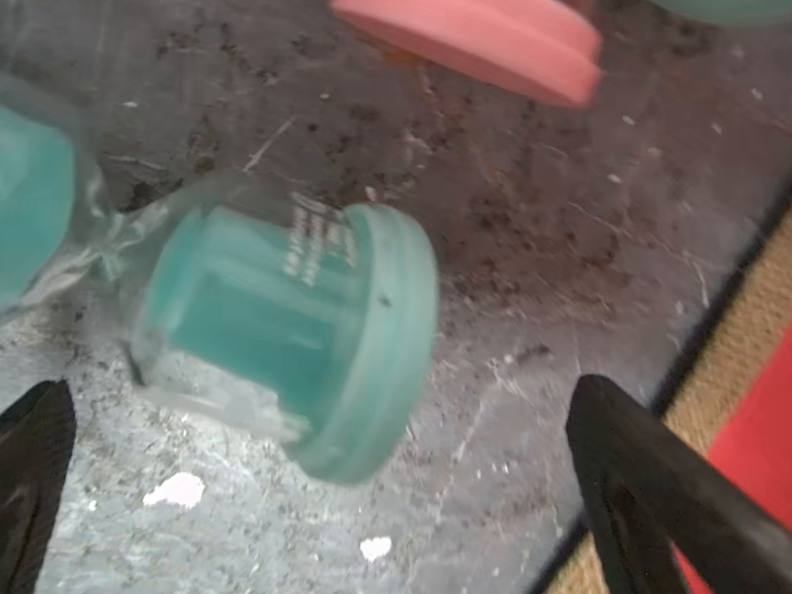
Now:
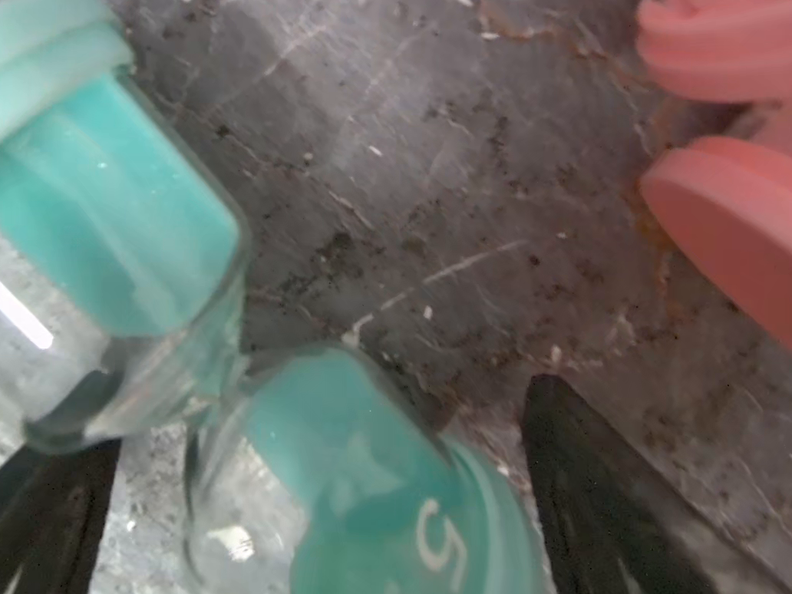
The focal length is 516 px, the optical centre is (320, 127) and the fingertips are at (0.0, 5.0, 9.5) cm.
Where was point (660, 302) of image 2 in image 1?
[435, 109]
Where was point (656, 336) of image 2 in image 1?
[446, 137]
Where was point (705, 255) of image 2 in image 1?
[422, 52]
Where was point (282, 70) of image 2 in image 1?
[15, 77]
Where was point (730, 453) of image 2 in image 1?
[558, 201]
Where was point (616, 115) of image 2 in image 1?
out of view
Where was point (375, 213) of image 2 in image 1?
[158, 155]
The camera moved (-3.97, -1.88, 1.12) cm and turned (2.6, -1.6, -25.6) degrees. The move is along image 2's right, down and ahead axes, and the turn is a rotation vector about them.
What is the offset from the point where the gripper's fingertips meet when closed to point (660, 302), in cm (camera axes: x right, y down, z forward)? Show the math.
Same point in image 1: (435, 109)
Lens distortion: small
Corrected for the turn = (435, 109) rotated by (-2.6, 1.6, 25.6) degrees = (441, 187)
Shift in x = 441 - 660 = -219 px
Pixels from centre = 441 - 320 = 121 px
Depth = (focal length * move right - pixels from centre * move ahead) / shift = (516 * (-3.97) - 121 * 1.12) / (-219) = (-2048.52 - 135.52) / (-219) = -2184.04 / (-219) = 10.0 cm
Right of the camera: about 6.6 cm
Down from the camera: about 3.2 cm
Offset = (right, down, depth) - fingertips = (6.6, 3.2, 10.0) - (0.0, 5.0, 9.5) = (6.6, -1.8, 0.5) cm
Between the fingers? no
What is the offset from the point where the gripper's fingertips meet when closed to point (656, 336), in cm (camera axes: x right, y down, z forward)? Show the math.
Same point in image 1: (446, 137)
Lens distortion: small
Corrected for the turn = (446, 137) rotated by (-2.6, 1.6, 25.6) degrees = (439, 217)
Shift in x = 439 - 656 = -217 px
Pixels from centre = 439 - 320 = 119 px
Depth = (focal length * move right - pixels from centre * move ahead) / shift = (516 * (-3.97) - 119 * 1.12) / (-217) = (-2048.52 - 133.28) / (-217) = -2181.8 / (-217) = 10.1 cm
Right of the camera: about 6.6 cm
Down from the camera: about 3.8 cm
Offset = (right, down, depth) - fingertips = (6.6, 3.8, 10.1) - (0.0, 5.0, 9.5) = (6.6, -1.2, 0.6) cm
Between the fingers? no
